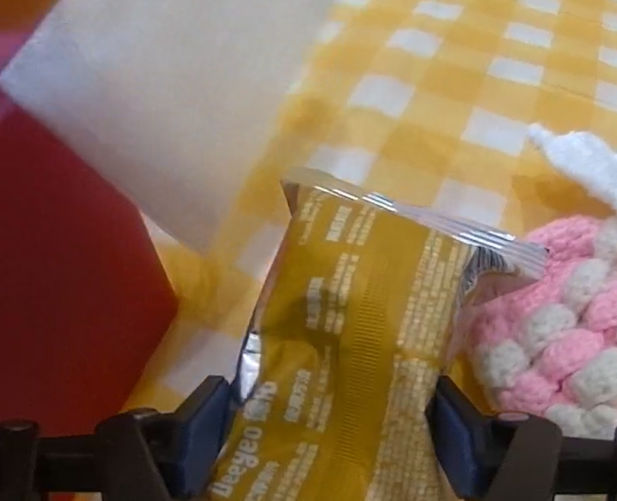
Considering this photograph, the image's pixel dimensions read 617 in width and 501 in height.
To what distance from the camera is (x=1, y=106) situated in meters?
0.118

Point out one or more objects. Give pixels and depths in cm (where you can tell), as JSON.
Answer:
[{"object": "gold snack packet", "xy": [346, 349]}, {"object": "tablecloth", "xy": [605, 45], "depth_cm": 30.4}]

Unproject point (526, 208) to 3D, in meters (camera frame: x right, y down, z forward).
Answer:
(0.091, -0.018, 0.228)

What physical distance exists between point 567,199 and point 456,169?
0.167 ft

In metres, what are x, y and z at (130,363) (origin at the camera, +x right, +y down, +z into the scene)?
(-0.062, 0.039, 0.190)

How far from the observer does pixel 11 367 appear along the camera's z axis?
13.7cm

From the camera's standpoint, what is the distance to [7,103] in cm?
11.8

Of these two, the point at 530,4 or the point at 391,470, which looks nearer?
the point at 391,470

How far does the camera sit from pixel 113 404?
184 mm

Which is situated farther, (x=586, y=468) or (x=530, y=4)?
(x=530, y=4)

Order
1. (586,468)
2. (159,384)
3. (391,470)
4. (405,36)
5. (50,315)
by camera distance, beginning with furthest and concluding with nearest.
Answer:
(405,36) → (159,384) → (50,315) → (391,470) → (586,468)

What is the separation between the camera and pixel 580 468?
0.076 meters

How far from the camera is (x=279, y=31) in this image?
6.80 inches

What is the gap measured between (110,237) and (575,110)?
0.227 metres

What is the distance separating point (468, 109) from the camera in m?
0.267

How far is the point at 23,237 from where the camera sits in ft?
0.433

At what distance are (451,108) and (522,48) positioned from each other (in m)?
0.079
